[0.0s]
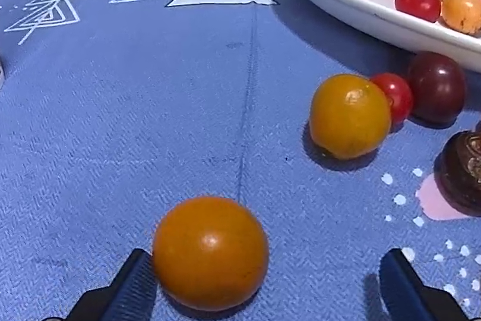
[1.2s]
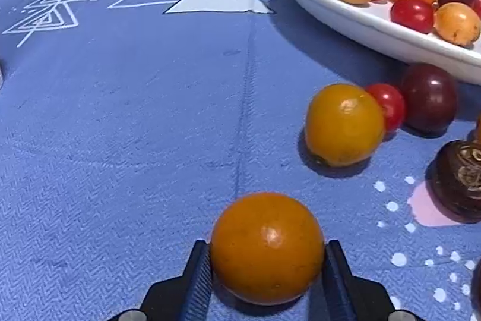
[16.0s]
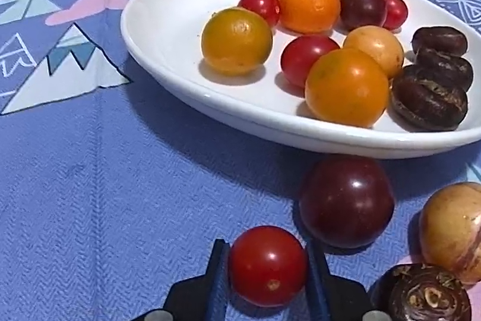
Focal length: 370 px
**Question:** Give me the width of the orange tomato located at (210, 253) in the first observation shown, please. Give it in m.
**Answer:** A grasp on the orange tomato located at (210, 253) in the first observation shown requires a jaw opening of about 0.037 m.

